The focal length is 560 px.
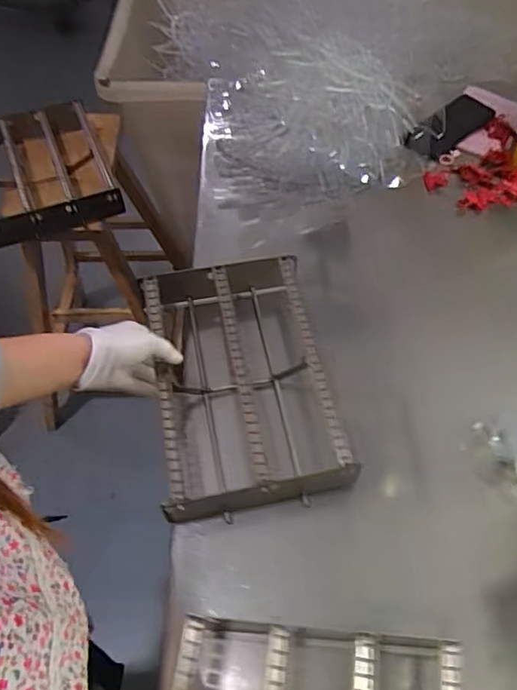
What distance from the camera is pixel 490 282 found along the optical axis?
1056mm

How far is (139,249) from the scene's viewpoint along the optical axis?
1.51m

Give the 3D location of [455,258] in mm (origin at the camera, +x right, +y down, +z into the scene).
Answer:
(365, -159, 1038)

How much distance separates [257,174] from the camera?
3.045 feet

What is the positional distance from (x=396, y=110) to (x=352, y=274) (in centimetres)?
36.9

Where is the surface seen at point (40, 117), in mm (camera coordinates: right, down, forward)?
(-429, -446, 1191)

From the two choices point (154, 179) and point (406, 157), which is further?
point (154, 179)

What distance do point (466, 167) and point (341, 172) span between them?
220 mm

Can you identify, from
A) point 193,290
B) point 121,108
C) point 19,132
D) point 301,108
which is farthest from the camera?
point 121,108

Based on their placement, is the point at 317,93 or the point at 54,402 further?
the point at 54,402

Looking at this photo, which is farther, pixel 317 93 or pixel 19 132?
pixel 19 132

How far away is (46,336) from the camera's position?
558 millimetres

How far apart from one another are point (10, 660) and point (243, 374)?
41.9 cm

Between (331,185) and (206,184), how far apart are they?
20.2 cm

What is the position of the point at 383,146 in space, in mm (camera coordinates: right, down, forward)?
(198, -311, 910)

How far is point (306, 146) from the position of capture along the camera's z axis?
0.89 m

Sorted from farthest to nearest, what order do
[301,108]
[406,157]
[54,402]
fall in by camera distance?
[54,402] → [406,157] → [301,108]

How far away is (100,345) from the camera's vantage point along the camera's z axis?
57.5cm

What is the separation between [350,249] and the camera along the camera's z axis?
1.16 meters

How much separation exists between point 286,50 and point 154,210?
2.168 ft

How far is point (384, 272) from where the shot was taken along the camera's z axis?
1161 mm

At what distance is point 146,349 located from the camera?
60.0cm

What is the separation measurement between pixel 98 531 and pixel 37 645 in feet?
3.93
